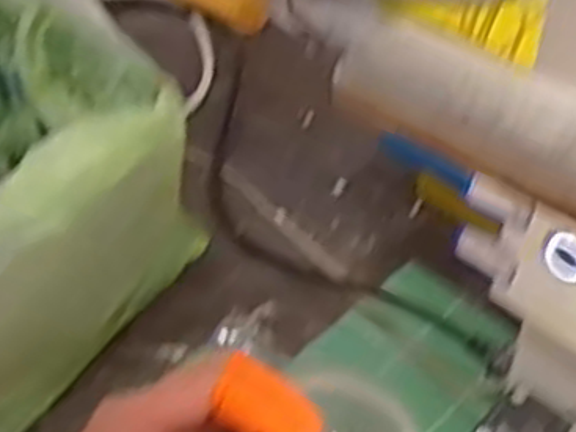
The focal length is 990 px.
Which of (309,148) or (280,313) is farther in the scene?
(309,148)

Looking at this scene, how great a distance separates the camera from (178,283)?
0.643m

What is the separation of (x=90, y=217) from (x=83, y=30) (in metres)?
0.185

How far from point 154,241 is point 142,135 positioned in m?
0.064

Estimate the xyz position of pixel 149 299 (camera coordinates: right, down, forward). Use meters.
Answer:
(-0.087, 0.052, 0.624)

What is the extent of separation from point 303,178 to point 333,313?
0.388 ft

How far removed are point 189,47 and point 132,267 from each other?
29.3 cm

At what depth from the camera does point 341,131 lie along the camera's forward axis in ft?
2.434

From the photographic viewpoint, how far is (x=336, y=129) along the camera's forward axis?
0.745m

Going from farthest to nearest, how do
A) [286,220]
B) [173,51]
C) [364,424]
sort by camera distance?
[173,51]
[286,220]
[364,424]

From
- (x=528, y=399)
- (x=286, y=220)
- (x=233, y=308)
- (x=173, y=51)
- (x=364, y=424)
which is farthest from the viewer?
(x=173, y=51)

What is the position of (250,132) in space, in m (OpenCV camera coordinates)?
(-0.028, -0.062, 0.754)

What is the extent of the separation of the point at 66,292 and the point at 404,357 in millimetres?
207

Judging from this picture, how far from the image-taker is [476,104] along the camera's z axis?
0.197 meters

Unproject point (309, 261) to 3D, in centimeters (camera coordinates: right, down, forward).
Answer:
(1.5, 3.1, 67.2)

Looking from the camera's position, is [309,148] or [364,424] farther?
[309,148]

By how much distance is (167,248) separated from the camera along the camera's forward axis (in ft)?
2.048

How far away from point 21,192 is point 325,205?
9.11 inches

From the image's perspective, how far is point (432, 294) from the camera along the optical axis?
0.647 m

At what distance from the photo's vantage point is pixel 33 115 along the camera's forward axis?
64.4 centimetres

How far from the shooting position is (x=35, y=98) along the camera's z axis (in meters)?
0.648

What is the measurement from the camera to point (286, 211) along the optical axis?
701mm

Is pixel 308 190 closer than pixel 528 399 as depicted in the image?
No
